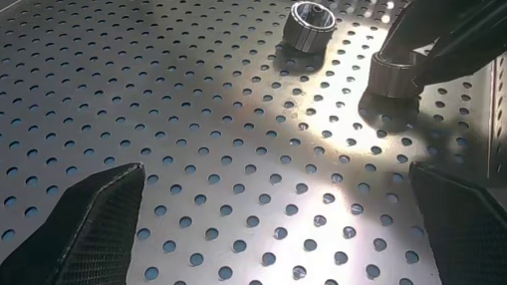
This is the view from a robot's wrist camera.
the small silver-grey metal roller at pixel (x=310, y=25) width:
3.3 centimetres
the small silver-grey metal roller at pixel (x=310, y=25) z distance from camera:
26.6 centimetres
